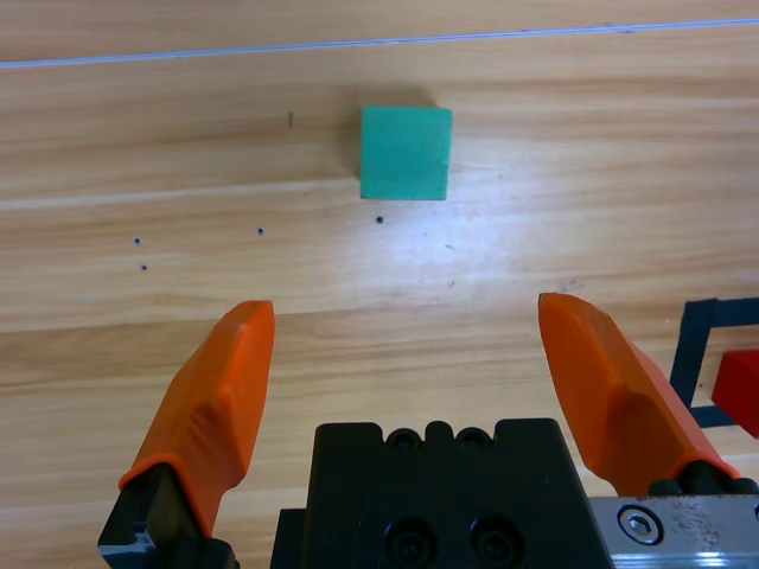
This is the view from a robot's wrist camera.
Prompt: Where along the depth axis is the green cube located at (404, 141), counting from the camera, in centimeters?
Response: 21 centimeters, roughly.

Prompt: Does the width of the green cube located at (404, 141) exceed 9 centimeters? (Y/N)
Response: N

